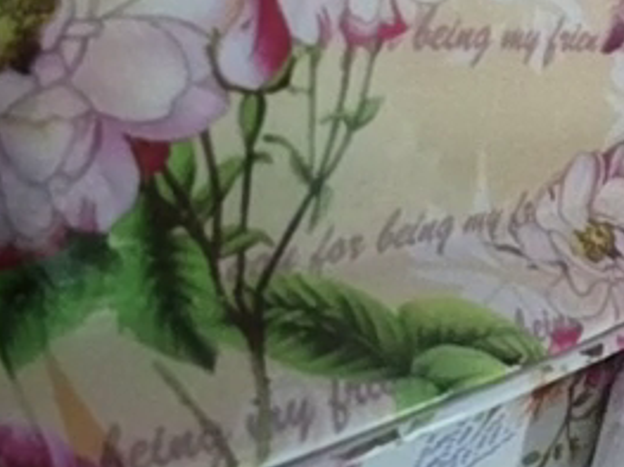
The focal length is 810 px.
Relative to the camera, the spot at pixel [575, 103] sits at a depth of 10.9 centimetres.
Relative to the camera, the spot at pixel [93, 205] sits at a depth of 7.0 centimetres.
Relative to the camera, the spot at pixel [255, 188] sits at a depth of 8.1 centimetres.
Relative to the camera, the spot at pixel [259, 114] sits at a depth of 7.8 centimetres.
